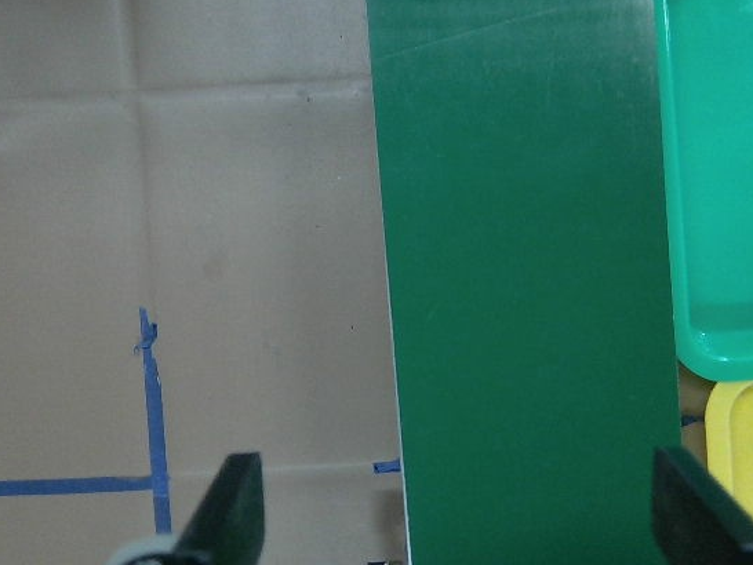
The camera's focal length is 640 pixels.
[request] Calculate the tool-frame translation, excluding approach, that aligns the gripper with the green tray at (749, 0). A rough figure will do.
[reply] The gripper should go 0.20m right and 0.18m up.
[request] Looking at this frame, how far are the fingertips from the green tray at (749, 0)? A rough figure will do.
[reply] My estimate: 0.37m.
